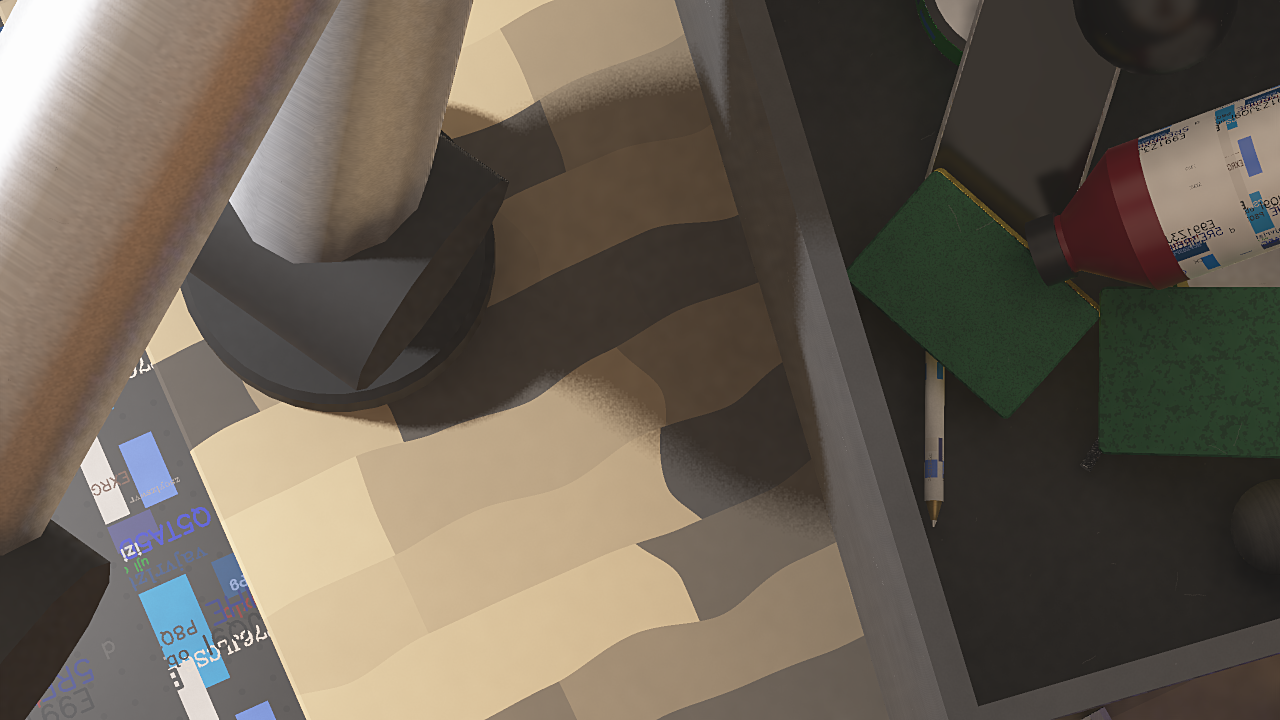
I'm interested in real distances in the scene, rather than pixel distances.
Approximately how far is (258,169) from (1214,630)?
0.502m

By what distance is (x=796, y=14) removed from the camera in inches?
63.23

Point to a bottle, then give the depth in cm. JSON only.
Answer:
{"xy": [1172, 202], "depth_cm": 147.2}

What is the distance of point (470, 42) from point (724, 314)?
0.172 m

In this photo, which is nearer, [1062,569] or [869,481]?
[869,481]

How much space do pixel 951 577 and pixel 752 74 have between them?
296 millimetres

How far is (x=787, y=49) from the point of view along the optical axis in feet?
5.261

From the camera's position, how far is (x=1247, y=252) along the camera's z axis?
1485 mm

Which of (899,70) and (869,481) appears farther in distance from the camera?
(899,70)

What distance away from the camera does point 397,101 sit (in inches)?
49.75

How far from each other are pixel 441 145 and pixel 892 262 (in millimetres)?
226

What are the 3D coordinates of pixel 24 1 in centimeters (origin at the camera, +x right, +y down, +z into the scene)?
(-17.9, -10.4, 101.3)

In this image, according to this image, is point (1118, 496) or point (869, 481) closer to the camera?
point (869, 481)

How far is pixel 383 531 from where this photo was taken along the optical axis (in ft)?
5.153

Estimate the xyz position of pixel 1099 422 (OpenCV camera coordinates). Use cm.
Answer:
(20.4, 2.8, 154.9)

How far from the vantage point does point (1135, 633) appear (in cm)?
156.8

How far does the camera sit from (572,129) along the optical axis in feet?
5.247

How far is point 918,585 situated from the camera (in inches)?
53.20
